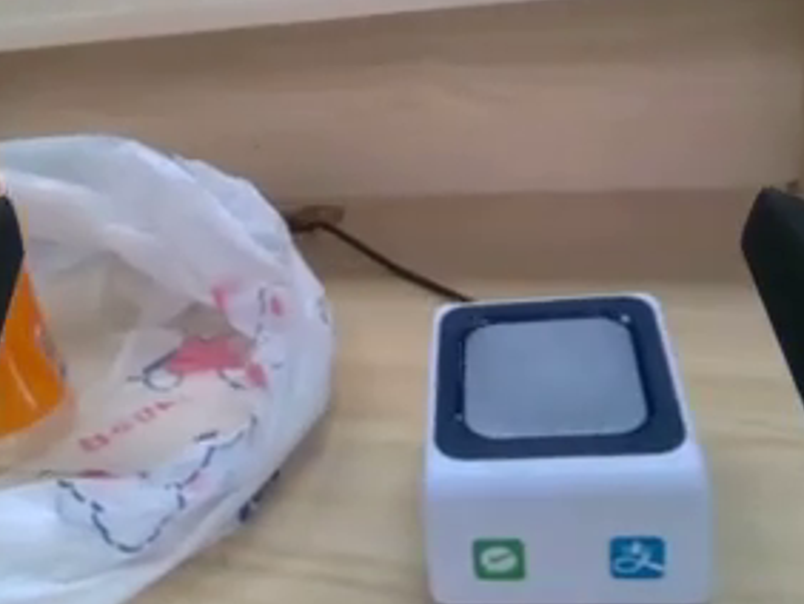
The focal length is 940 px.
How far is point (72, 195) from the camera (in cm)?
52.0
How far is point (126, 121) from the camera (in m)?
0.731
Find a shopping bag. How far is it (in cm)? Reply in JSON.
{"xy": [126, 420], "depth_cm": 48.4}
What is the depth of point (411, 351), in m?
0.500
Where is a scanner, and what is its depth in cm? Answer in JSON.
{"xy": [554, 448], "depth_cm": 32.4}
